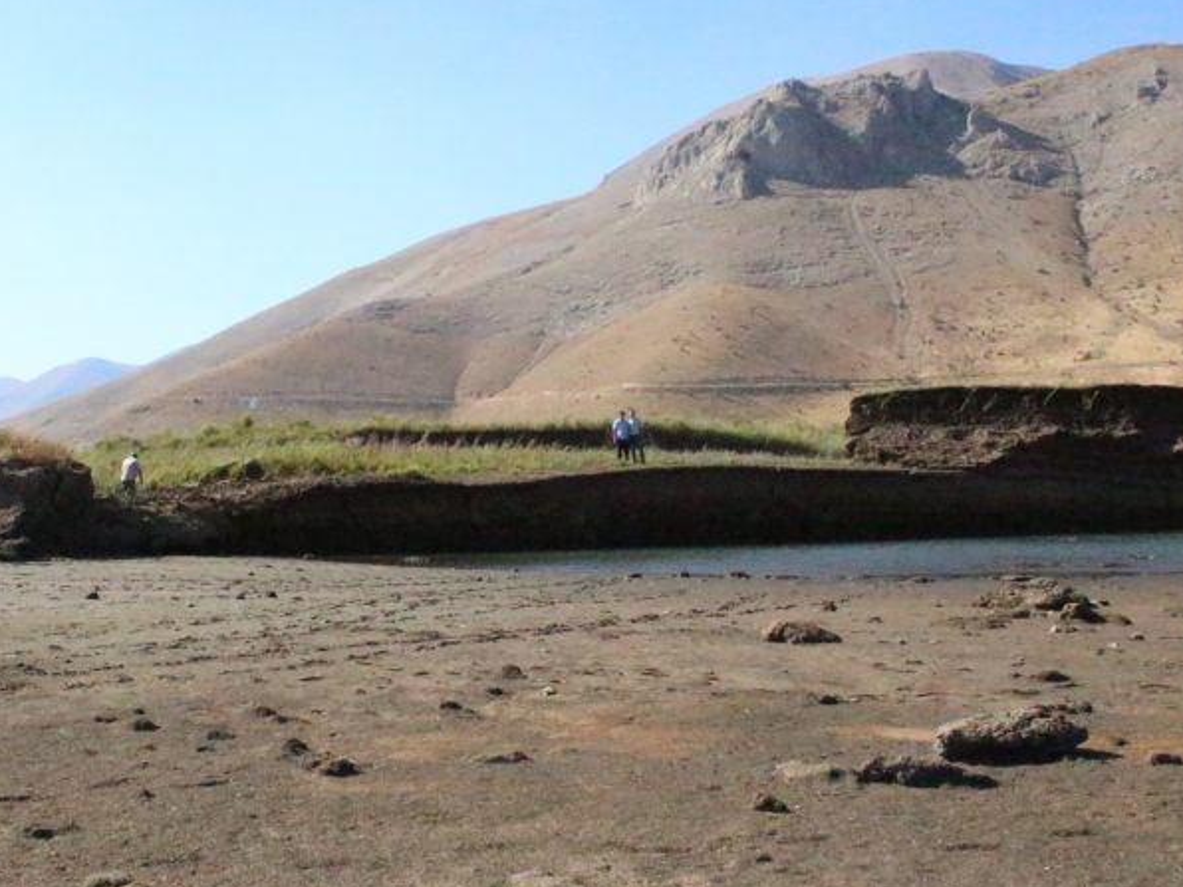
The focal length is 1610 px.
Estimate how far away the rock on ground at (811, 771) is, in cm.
778.5
